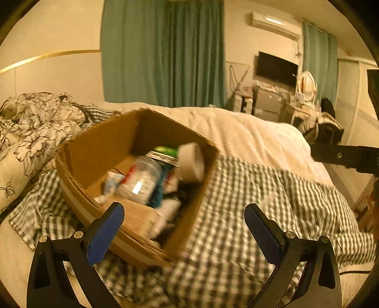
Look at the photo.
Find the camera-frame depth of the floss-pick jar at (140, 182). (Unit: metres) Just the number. 0.254
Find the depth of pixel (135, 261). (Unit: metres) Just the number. 0.157
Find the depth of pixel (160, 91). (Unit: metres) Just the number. 2.038
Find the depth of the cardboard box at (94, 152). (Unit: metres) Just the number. 0.255
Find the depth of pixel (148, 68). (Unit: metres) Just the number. 1.499
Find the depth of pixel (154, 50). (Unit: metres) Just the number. 1.510
